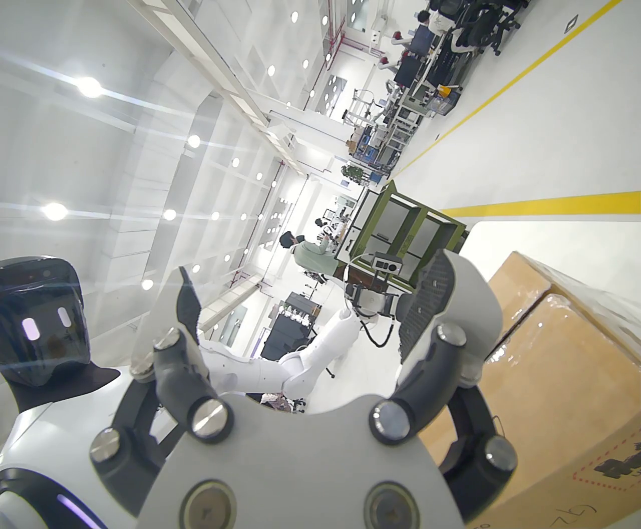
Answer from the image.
Q: What's the range from the camera to the spot at pixel (x=104, y=27), in m?
A: 2.22 metres
Q: What's the range from the camera to the spot at pixel (x=372, y=90), in m?
A: 5.93 metres
Q: What's the range from the camera to the spot at pixel (x=139, y=59), in m?
A: 2.74 metres
Q: What's the range from the camera to the spot at pixel (x=99, y=426), in m?
A: 0.30 metres
Q: What's the range from the camera to the spot at pixel (x=262, y=289), in m?
A: 6.84 metres
Q: What's the range from the camera to the spot at pixel (x=77, y=415), in m?
A: 0.31 metres
Q: How far into the scene is the spot at pixel (x=80, y=147), counting from the camera, in m?
A: 2.68 metres
Q: The spot at pixel (x=80, y=147) to the spot at pixel (x=139, y=59), how far, in m?
A: 1.31 metres
